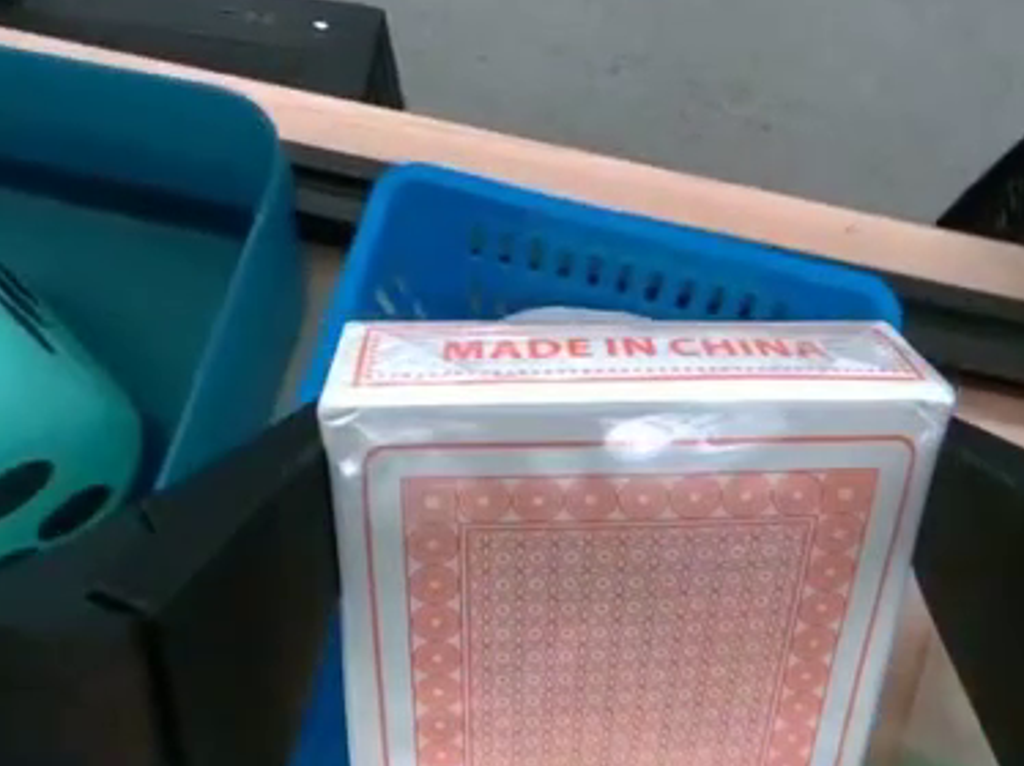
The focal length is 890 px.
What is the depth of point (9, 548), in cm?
17.9
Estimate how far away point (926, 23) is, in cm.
131.2
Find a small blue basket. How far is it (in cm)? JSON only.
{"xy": [477, 250], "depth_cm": 20.3}
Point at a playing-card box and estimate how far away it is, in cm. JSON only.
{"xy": [631, 488], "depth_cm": 9.2}
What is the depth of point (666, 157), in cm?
120.8
